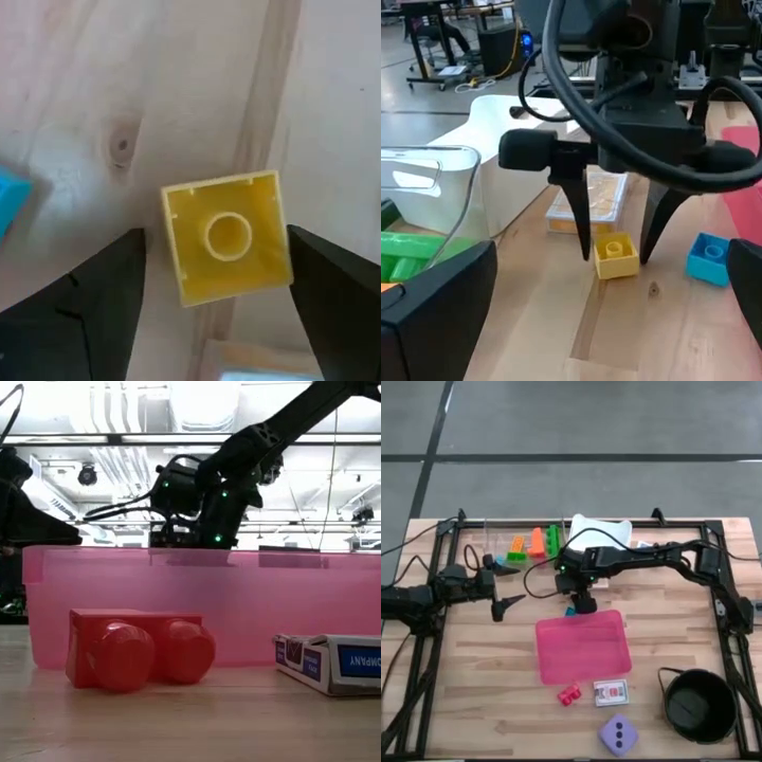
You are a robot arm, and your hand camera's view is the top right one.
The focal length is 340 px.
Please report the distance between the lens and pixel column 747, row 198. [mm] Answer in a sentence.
Pixel column 747, row 198 appears at a camera distance of 282 mm.
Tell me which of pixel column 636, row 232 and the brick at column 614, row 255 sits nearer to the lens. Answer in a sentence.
Looking at pixel column 636, row 232 and the brick at column 614, row 255, the camera sits closer to the brick at column 614, row 255.
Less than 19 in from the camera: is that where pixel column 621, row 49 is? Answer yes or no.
yes
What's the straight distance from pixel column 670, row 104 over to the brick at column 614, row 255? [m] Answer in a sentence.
Measured in 3D, the distance from pixel column 670, row 104 to the brick at column 614, row 255 is 0.120 m.
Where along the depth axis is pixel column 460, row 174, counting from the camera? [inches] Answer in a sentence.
Pixel column 460, row 174 lies at roughly 10.6 in from the camera.
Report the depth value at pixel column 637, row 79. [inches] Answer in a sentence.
Pixel column 637, row 79 lies at roughly 8.8 in from the camera.
